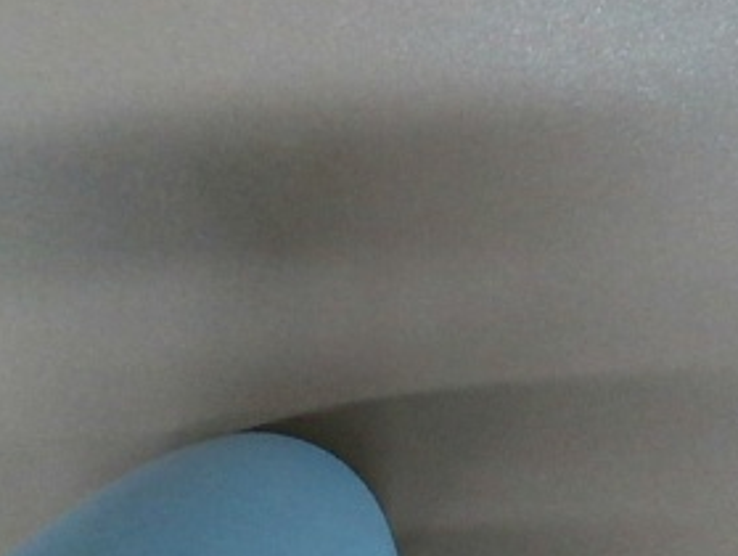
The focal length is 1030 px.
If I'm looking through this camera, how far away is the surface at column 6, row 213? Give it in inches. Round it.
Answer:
Close to 8 inches.
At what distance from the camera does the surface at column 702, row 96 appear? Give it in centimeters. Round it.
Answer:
The camera is 18 centimeters from the surface at column 702, row 96.
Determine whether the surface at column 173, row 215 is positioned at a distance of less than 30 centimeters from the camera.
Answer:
Yep
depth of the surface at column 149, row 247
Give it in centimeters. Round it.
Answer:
It's roughly 20 centimeters from the lens.
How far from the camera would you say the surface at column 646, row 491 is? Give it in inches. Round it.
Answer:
The depth is 8 inches.
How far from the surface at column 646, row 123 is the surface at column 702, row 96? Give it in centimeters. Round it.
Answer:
It's about 1 centimeter.
